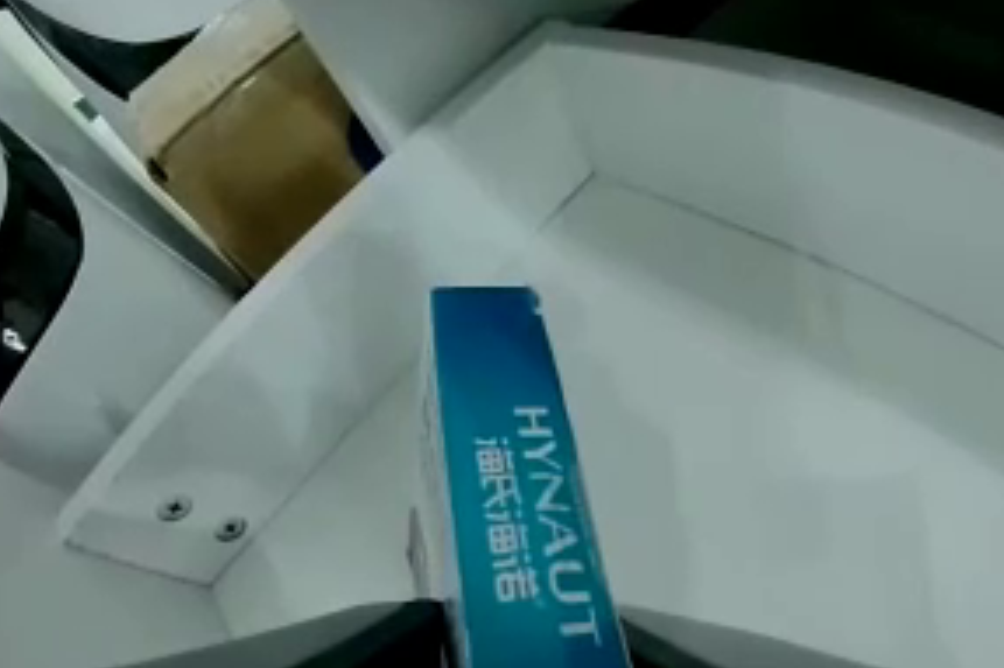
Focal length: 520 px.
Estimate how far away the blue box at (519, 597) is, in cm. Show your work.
Actual size ≈ 2.6 cm
Opposite edges: (447, 615), (604, 577)
Apparent size = √((604 − 447)² + (615 − 577)²) = 162 px
Distance = focal length × actual size / apparent size = 520 × 2.6 / 162 = 8.3 cm
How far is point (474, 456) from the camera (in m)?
0.097
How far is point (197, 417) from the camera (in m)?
0.181
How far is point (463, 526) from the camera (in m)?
0.089
